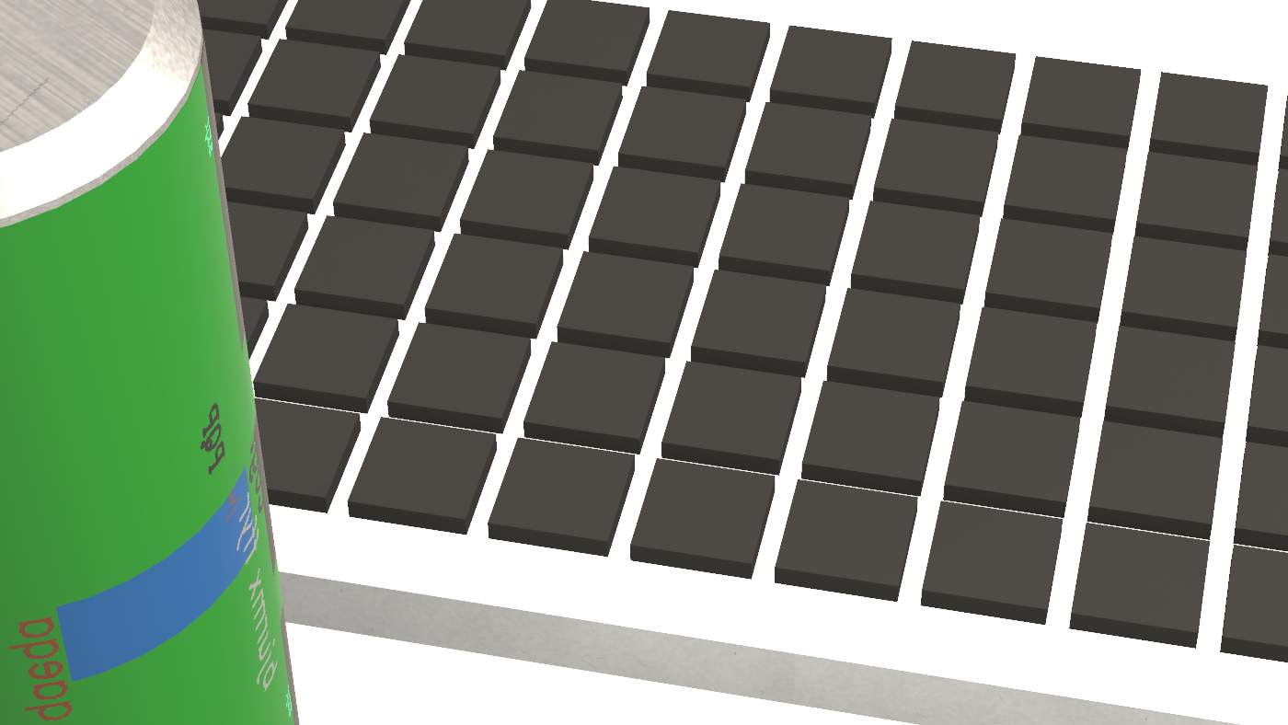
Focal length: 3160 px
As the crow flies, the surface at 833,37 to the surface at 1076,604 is 12 cm.
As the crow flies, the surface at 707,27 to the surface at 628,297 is 6 cm.
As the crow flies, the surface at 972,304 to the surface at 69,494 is 17 cm.
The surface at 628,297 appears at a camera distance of 44 cm.
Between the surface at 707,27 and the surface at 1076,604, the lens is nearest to the surface at 1076,604.
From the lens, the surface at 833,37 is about 48 cm away.
